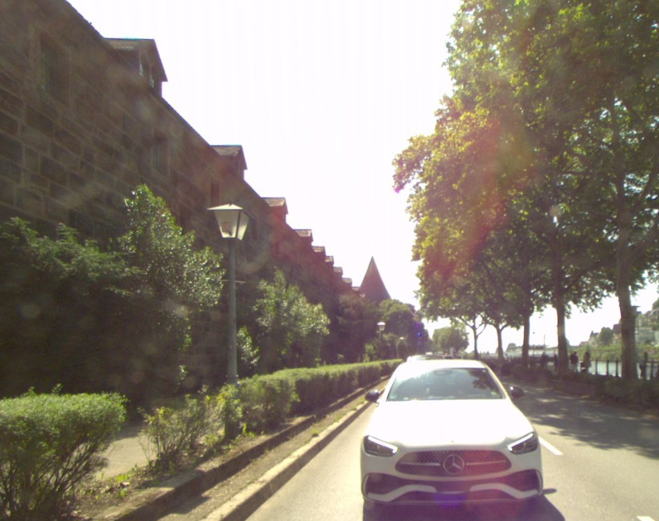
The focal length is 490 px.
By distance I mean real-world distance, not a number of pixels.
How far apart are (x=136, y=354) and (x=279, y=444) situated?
16.5 feet

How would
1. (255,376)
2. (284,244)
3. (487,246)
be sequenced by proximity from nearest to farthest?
1. (255,376)
2. (284,244)
3. (487,246)

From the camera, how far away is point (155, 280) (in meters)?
11.7

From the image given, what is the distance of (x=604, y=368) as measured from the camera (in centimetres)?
3090

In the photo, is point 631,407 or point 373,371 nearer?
point 631,407

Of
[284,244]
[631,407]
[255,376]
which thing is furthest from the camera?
[284,244]

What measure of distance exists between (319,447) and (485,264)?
37564mm

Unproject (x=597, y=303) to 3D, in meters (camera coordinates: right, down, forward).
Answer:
(24.72, 3.59, 41.91)

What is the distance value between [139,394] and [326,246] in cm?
3696

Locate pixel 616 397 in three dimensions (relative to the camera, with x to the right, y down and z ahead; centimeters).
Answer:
(875, 401, 1326)

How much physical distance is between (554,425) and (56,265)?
10.5 m

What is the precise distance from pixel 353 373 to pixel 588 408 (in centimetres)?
758

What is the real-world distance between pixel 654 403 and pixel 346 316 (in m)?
32.9

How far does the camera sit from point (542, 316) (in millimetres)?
56888

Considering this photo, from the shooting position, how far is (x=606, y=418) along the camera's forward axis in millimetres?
11349

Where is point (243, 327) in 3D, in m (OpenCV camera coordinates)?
(-3.08, 2.63, 19.74)

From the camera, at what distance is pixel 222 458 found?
6375mm

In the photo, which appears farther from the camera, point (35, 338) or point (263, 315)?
point (263, 315)

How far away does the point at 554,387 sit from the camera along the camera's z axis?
2137cm

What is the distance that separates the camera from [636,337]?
17454mm

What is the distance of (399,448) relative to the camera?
4.34 m

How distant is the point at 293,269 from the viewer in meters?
31.3

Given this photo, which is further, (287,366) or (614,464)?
(287,366)
